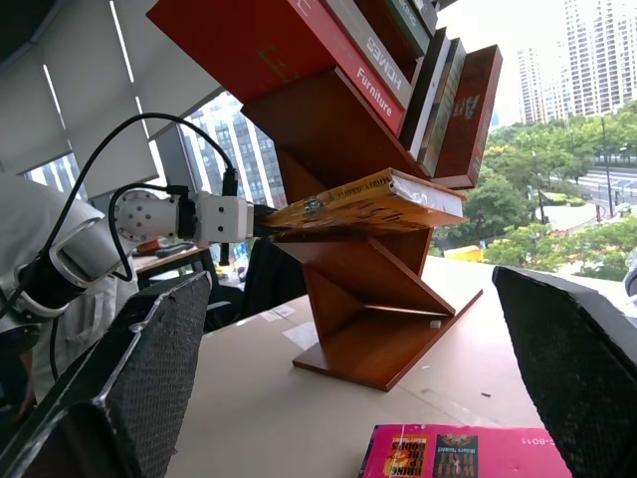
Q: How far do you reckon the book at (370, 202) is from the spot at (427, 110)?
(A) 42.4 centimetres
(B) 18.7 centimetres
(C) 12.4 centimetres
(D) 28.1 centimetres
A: B
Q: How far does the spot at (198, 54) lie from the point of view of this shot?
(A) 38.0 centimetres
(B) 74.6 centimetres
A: A
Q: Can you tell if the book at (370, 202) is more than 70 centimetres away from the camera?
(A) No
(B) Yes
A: A
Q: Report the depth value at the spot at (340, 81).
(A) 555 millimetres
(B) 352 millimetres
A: B
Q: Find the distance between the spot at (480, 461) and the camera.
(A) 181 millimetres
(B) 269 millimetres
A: B
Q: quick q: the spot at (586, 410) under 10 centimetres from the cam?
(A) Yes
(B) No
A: A
